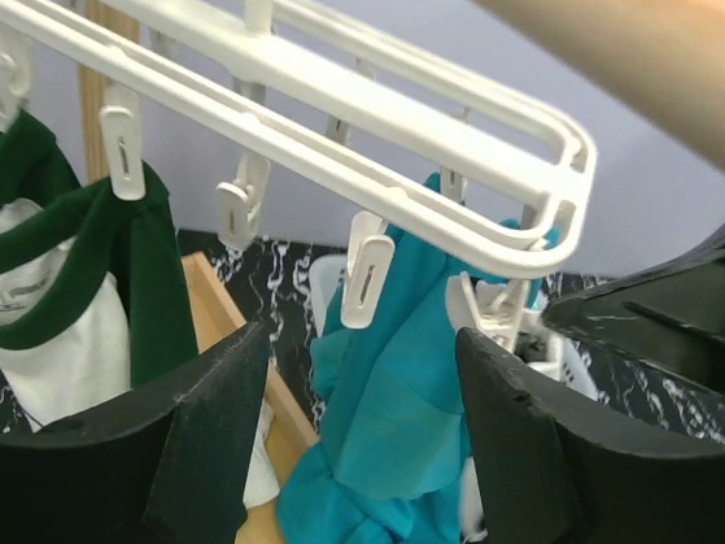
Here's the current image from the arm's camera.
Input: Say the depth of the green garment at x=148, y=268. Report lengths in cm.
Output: 27.9
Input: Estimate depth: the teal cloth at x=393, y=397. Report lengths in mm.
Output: 386
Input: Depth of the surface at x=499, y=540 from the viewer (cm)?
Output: 10.3
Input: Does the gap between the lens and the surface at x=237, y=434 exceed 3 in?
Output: Yes.
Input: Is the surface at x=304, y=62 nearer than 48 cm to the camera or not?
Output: Yes.
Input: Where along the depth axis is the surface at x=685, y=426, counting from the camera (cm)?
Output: 78.7
